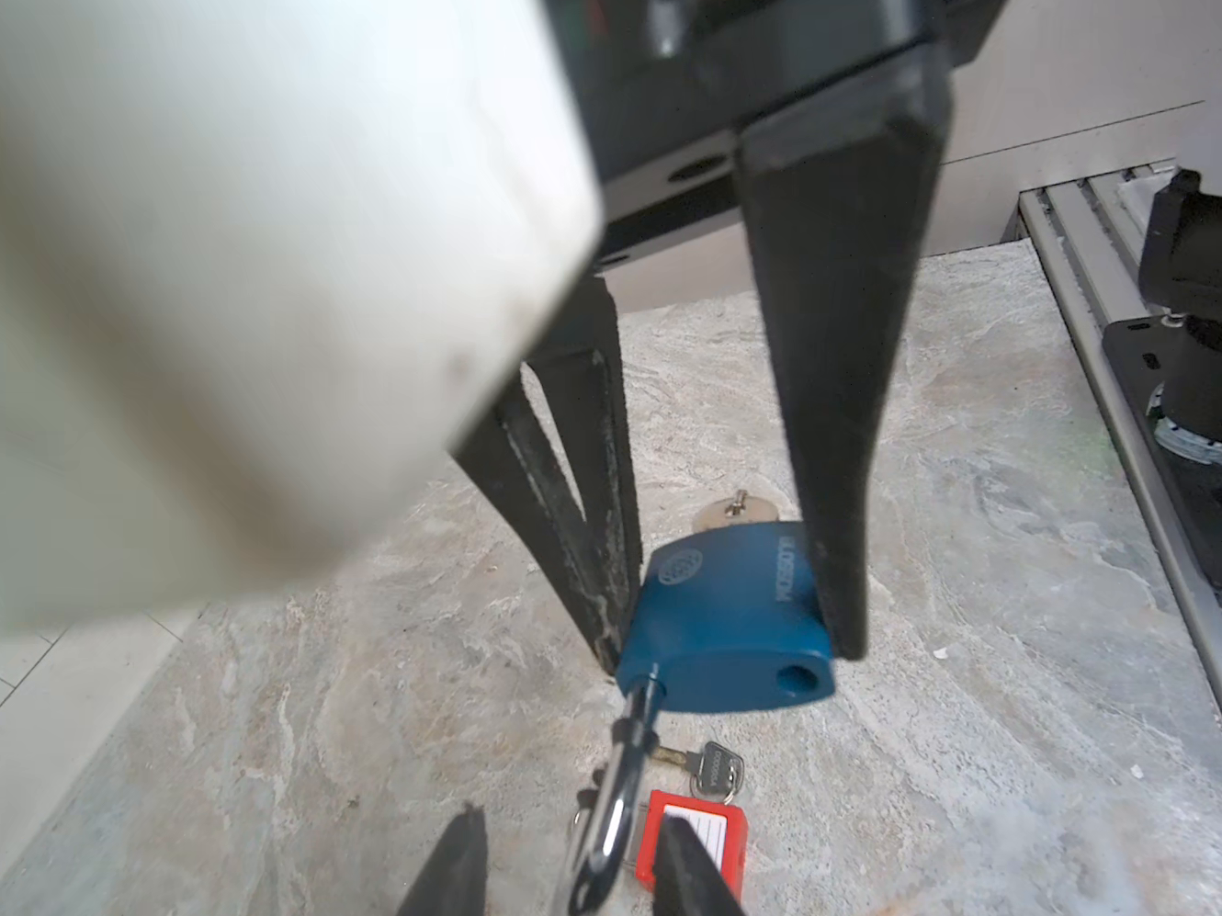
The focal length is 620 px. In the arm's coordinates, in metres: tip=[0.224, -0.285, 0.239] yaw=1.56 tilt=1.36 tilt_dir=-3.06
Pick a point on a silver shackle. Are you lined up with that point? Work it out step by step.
Silver shackle: pixel (619, 790)
Where the gripper would land if it went straight down: (569, 857)
Offset right in the picture ≈ 0.009 m
Offset up in the picture ≈ 0.008 m
Picture right, in the arm's axes = (cos(yaw), sin(yaw)) = (cos(1.56), sin(1.56)) = (0.011, 1.000)
Picture up, in the arm's axes = (-sin(yaw), cos(yaw)) = (-1.000, 0.011)
Move = offset right · picture right + offset up · picture up = 0.009 · (0.011, 1.000) + 0.008 · (-1.000, 0.011) = (-0.008, 0.009) m
Goal = tip + move = (0.224, -0.285) + (-0.008, 0.009) = (0.216, -0.276) m
Length of the move = √((-0.008)² + 0.009²) = 0.012 m
Lined up (within 0.02 m)? 0.012 < 0.02, so yes
